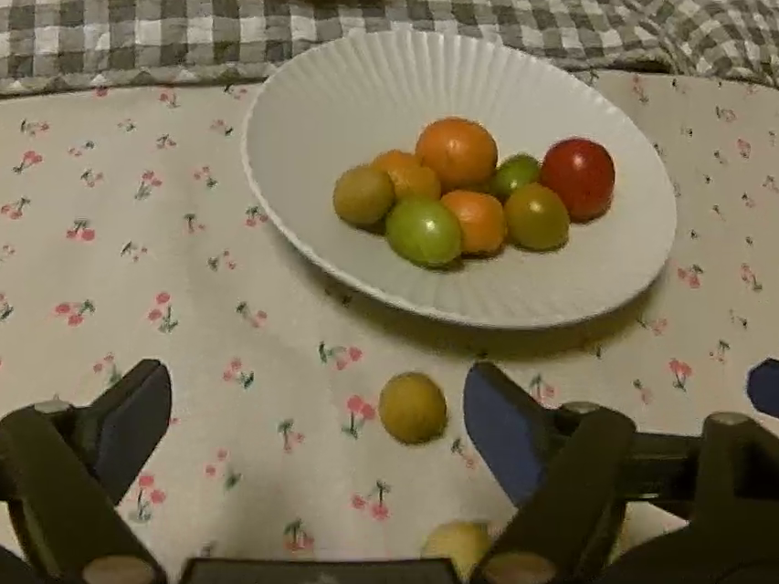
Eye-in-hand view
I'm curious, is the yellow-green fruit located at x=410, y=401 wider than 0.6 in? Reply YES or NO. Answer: YES
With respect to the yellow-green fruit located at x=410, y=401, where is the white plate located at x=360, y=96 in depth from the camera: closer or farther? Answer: farther
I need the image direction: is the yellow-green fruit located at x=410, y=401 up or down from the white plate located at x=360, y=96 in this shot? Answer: down
